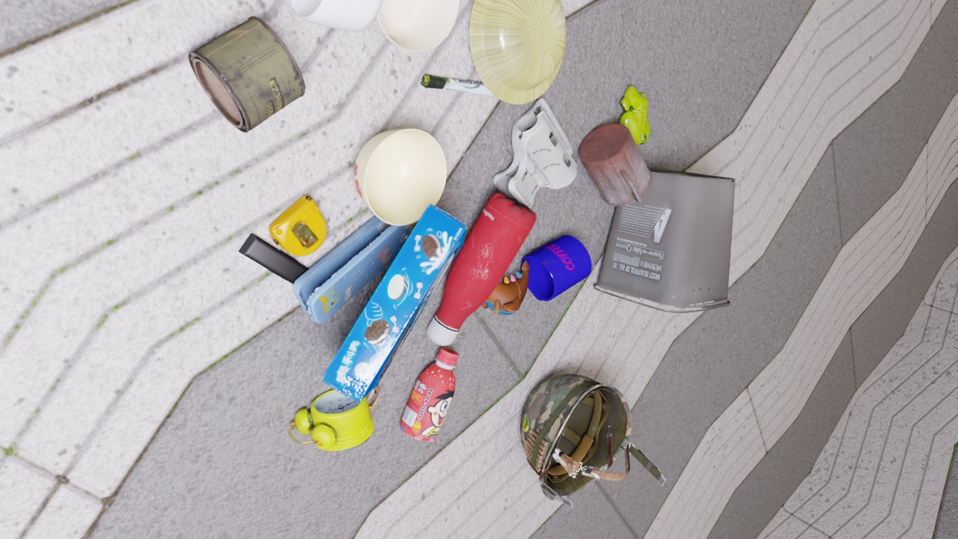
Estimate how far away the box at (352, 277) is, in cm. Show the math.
Edges: (309, 315), (411, 226)
Actual size: about 17.4 cm
Size in pixels = sqrt((411 - 309)^2 + (315 - 226)^2) = 135 px
Focal length: about 690 px
Depth = focal length * actual size / size in pixels = 690 * 17.4 / 135 = 88.9 cm
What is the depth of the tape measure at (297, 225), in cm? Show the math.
Edges: (274, 242), (318, 206)
Actual size: about 6.8 cm
Size in pixels = sqrt((318 - 274)^2 + (242 - 206)^2) = 57 px
Depth = focal length * actual size / size in pixels = 690 * 6.8 / 57 = 82.3 cm
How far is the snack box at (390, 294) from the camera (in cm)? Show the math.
Edges: (450, 214), (339, 393)
Actual size: about 26.4 cm
Size in pixels = sqrt((450 - 339)^2 + (393 - 214)^2) = 211 px
Depth = focal length * actual size / size in pixels = 690 * 26.4 / 211 = 86.3 cm
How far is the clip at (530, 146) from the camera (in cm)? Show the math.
Edges: (522, 114), (566, 187)
Actual size: about 12.5 cm
Size in pixels = sqrt((566 - 522)^2 + (187 - 114)^2) = 85 px
Depth = focal length * actual size / size in pixels = 690 * 12.5 / 85 = 101.5 cm
